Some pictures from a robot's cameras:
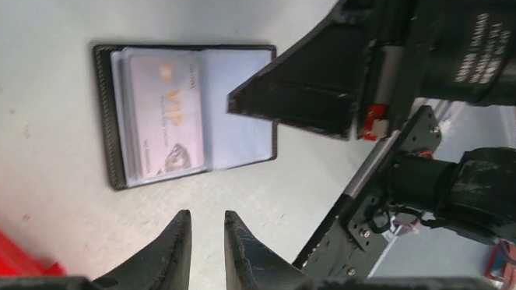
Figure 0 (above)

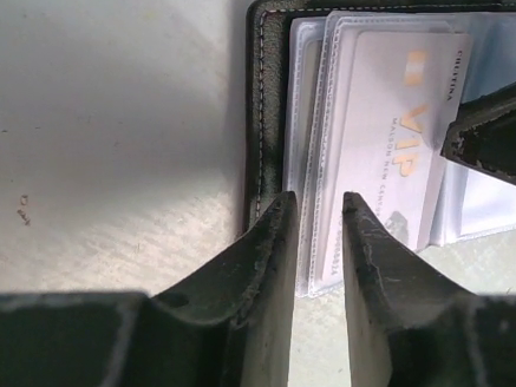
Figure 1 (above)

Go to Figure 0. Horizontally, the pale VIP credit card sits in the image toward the left.
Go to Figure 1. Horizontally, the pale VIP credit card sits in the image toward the right.
